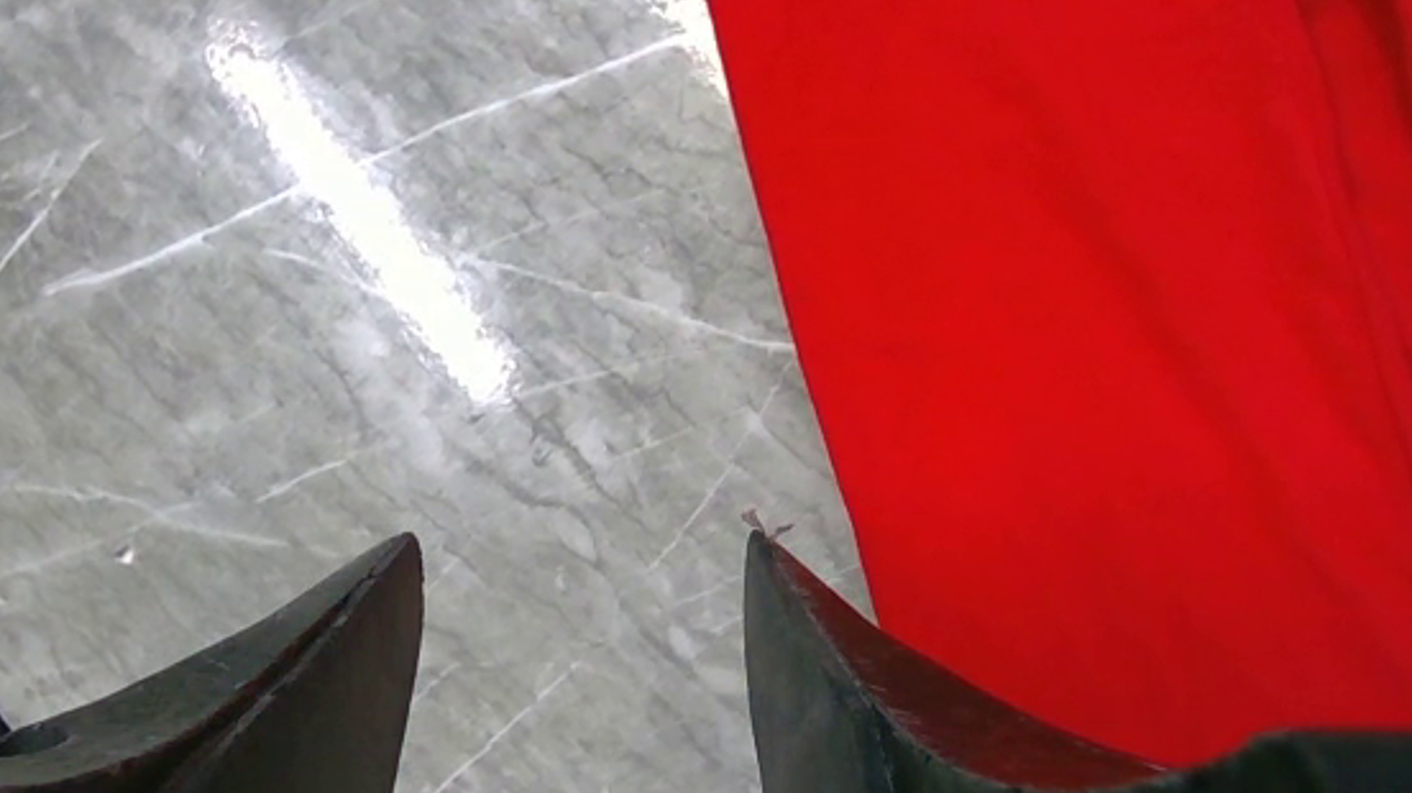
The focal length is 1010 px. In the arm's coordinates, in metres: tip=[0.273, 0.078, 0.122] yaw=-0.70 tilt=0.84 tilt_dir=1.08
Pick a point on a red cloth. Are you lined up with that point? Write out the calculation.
Red cloth: at (1067, 88)
Spot straight below the gripper: (698, 488)
Gap right in the picture: about 0.085 m
Gap up in the picture: about 0.094 m
Picture right, in the arm's axes = (cos(yaw), sin(yaw)) = (cos(-0.70), sin(-0.70)) = (0.765, -0.644)
Picture up, in the arm's axes = (-sin(yaw), cos(yaw)) = (0.644, 0.765)
Move = gap right * picture right + gap up * picture up = 0.085 * (0.765, -0.644) + 0.094 * (0.644, 0.765) = (0.126, 0.017) m
New position = tip + move = (0.273, 0.078) + (0.126, 0.017) = (0.399, 0.095) m
Length of the move = sqrt(0.126^2 + 0.017^2) = 0.127 m
Lined up (within 0.02 m)? 0.127 >= 0.02, so no
